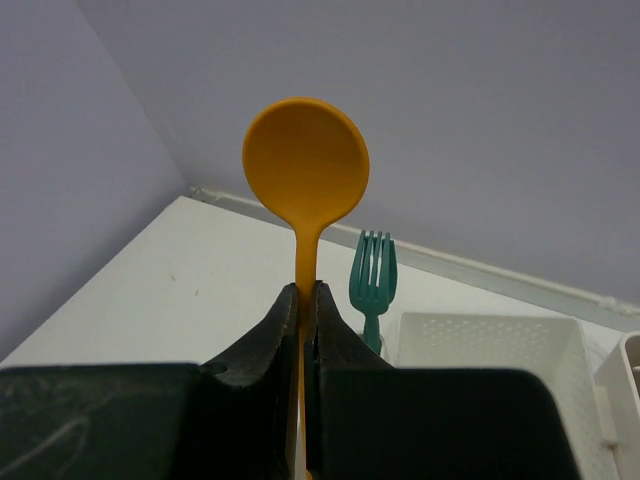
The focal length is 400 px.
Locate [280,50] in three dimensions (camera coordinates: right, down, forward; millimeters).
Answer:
(-39, -183, 373)

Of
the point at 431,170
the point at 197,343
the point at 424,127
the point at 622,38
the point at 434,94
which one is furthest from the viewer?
the point at 197,343

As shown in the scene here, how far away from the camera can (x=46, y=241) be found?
52.8cm

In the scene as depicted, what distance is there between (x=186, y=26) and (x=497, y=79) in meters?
0.320

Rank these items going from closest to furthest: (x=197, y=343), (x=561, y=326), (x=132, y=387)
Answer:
1. (x=132, y=387)
2. (x=561, y=326)
3. (x=197, y=343)

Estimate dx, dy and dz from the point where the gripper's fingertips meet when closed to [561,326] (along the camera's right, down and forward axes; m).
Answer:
(0.167, 0.037, 0.115)

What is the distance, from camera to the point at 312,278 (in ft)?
0.454

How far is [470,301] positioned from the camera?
39.9 cm

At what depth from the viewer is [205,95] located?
19.18 inches

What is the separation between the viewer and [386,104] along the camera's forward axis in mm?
357

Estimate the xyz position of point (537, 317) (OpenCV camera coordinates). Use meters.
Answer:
(0.147, 0.051, 0.267)

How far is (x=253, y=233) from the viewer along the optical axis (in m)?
0.552

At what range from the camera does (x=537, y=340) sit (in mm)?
283

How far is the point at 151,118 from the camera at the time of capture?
0.598 meters

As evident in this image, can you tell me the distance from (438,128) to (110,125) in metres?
0.462

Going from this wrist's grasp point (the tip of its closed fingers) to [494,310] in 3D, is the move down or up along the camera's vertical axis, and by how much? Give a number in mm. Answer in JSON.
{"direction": "down", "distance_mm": 47}

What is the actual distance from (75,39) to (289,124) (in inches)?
20.73

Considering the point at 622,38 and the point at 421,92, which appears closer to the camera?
the point at 622,38

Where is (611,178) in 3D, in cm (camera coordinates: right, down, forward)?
(21.9, -4.9, 29.5)

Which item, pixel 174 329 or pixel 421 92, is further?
pixel 174 329

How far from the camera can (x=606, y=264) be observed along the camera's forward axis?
1.161 feet

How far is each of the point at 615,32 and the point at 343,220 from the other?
0.342 metres

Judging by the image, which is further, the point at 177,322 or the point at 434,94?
the point at 177,322

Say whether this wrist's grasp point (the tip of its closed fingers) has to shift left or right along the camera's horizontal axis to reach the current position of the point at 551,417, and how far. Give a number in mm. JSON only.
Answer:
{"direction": "right", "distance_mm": 24}

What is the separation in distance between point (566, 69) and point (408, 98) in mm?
120

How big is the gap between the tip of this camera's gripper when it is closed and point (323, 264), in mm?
331

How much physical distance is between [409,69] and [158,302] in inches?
15.58
